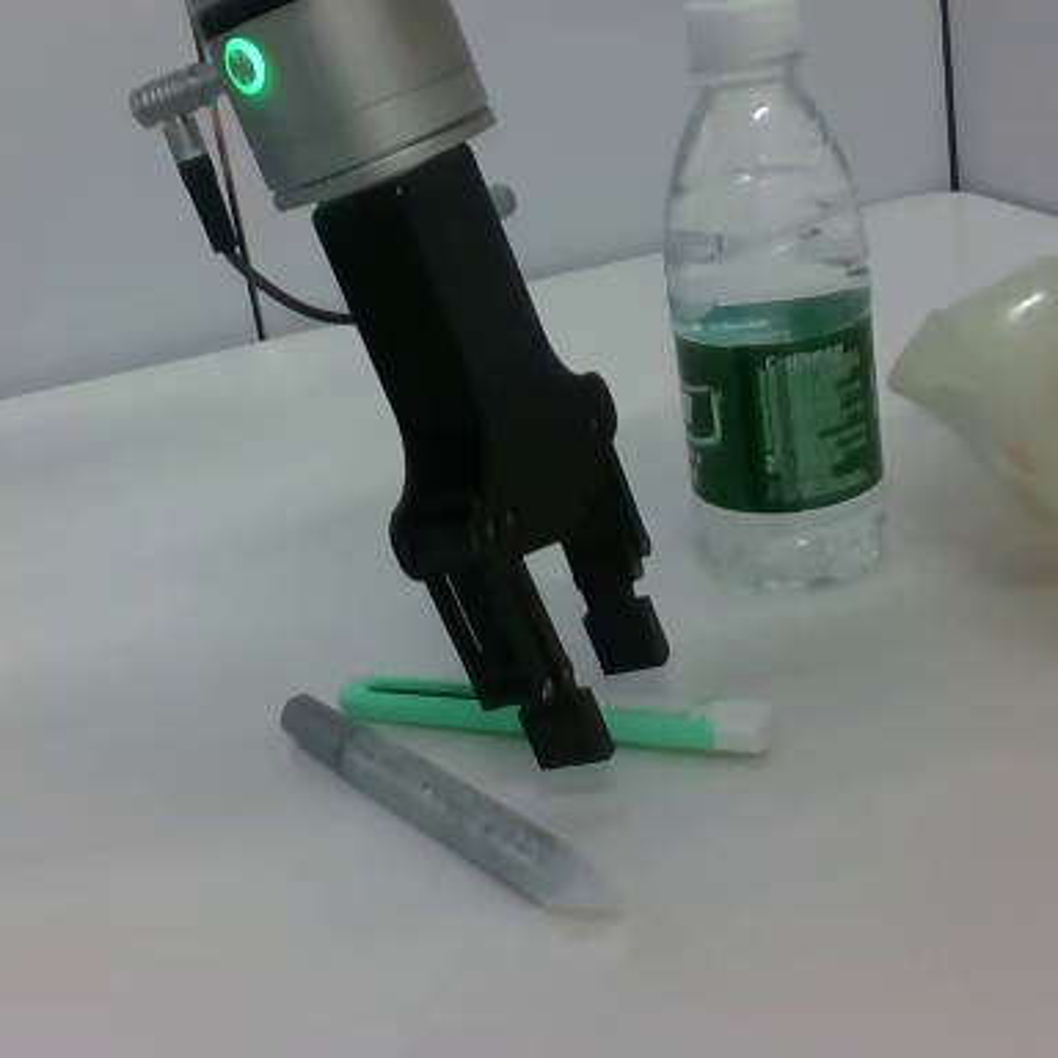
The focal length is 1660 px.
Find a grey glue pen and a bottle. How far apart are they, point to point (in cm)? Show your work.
Grey glue pen: at (442, 803), depth ≈ 41.3 cm
Bottle: at (775, 301), depth ≈ 47.8 cm
Difference across the image ≈ 15.9 cm
Depth difference = 47.8 − 41.3 = 6.5 cm
Distance = √(difference across the image² + depth difference²) = √(15.9² + 6.5²) = 17.2 cm
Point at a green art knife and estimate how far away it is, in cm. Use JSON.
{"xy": [662, 728], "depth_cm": 43.4}
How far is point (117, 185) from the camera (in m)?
0.83
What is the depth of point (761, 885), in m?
0.38
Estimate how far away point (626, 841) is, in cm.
40.3
